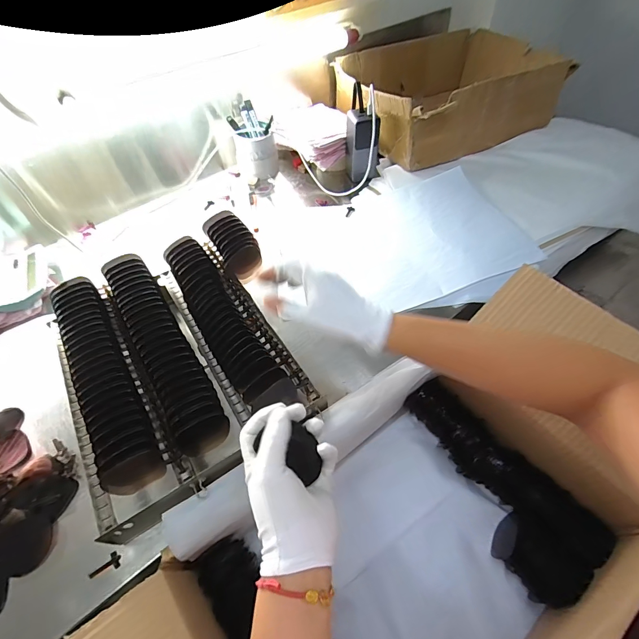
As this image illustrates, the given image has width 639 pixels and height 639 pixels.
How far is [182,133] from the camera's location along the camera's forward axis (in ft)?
2.323

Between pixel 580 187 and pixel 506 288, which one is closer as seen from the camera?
pixel 506 288

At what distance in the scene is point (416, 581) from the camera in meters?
0.417

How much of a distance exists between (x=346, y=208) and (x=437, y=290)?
10.17 inches

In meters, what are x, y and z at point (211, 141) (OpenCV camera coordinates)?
(-0.243, -0.401, 0.800)

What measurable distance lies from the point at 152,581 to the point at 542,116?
3.616 feet

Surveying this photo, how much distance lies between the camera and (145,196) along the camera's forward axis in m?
0.775

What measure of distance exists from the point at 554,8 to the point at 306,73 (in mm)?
793

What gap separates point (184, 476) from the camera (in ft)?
1.189

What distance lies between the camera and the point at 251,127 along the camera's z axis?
0.758m

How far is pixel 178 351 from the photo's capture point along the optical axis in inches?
15.94

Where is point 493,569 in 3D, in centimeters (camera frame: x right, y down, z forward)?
(20.5, 29.5, 41.9)

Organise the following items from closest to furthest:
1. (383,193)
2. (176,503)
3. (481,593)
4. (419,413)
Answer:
(176,503)
(481,593)
(419,413)
(383,193)

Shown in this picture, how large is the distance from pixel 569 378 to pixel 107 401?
44.4cm

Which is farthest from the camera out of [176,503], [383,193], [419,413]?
[383,193]

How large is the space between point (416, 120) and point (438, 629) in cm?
78.1

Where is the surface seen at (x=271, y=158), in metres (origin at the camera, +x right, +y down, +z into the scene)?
(-0.105, -0.350, 0.769)

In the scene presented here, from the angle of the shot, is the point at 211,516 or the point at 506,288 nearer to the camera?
the point at 211,516

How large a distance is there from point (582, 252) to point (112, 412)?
797 mm

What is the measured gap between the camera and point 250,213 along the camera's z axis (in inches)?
28.51

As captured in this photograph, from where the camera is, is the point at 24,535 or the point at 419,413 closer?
the point at 24,535

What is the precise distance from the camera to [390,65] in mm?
882

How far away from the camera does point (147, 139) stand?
0.690 metres
